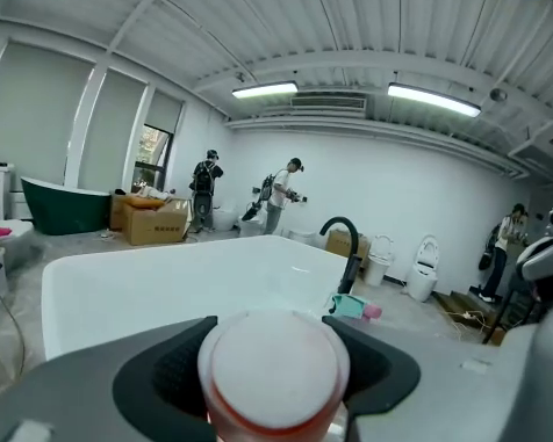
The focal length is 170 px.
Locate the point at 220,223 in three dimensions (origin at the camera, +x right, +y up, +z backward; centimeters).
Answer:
(-112.3, -3.6, -338.8)

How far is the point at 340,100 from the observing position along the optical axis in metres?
2.297

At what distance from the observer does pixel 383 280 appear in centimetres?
262.5

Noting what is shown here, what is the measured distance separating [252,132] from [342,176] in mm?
2240

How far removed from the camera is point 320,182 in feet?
10.511

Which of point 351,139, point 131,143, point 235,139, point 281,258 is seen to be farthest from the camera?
point 235,139

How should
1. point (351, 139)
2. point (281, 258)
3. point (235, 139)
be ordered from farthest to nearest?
1. point (235, 139)
2. point (351, 139)
3. point (281, 258)

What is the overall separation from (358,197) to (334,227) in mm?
680

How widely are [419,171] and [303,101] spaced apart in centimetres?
221.2

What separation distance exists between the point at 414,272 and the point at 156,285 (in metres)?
3.152

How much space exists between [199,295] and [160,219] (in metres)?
1.617

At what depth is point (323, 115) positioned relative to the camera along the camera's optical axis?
2.755 m

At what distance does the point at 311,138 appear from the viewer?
10.747 feet

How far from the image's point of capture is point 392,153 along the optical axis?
2678mm

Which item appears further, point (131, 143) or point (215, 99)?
point (215, 99)

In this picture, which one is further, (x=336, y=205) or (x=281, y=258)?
(x=336, y=205)

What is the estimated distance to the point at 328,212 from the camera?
3.139 meters

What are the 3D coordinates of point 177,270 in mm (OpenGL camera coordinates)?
(-407, -200, -634)

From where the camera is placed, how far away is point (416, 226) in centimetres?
250.3

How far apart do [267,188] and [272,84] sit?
152.1 centimetres

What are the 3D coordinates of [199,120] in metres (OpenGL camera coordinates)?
(-1.532, 2.089, -3.157)

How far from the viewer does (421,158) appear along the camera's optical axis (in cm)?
246.1
